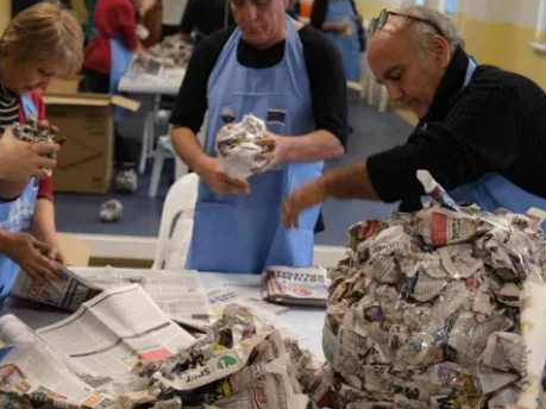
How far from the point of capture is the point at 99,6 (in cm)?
445

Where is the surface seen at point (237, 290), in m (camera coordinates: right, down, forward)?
(-0.11, 0.25, 2.69)

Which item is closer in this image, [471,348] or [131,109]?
[471,348]

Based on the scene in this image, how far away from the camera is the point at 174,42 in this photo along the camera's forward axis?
4641 mm

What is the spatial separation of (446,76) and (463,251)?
799mm

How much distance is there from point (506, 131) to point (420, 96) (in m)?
0.24

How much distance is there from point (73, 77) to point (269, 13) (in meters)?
1.96

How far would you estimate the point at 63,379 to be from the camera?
1.83 meters

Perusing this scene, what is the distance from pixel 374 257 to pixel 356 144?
3.25m

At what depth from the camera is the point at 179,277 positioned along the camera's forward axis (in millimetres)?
2703

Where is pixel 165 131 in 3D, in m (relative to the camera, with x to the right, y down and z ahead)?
(-0.60, -0.41, 5.10)

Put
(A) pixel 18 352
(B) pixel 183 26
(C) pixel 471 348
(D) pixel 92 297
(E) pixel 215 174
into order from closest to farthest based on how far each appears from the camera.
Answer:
(C) pixel 471 348 → (A) pixel 18 352 → (D) pixel 92 297 → (E) pixel 215 174 → (B) pixel 183 26

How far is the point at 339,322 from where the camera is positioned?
5.30 ft

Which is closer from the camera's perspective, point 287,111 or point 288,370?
point 288,370

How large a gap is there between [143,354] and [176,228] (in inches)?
57.4

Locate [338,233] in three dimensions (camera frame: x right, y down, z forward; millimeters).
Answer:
(386, 172, 5463)

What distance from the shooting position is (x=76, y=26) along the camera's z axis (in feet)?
8.65

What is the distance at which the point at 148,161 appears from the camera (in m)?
5.10

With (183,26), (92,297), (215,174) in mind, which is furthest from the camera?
(183,26)

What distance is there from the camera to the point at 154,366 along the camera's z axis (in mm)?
1691

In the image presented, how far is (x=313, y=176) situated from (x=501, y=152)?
1.05 meters

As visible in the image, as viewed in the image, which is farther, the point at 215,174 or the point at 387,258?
the point at 215,174

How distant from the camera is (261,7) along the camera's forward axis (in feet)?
9.52
